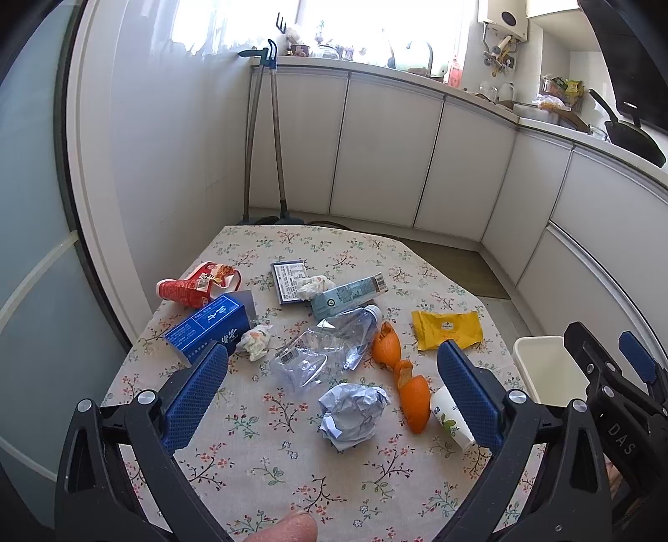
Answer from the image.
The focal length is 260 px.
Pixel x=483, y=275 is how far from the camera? 1102 millimeters
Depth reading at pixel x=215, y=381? 90 millimeters
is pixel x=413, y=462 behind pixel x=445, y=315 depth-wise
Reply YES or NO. NO
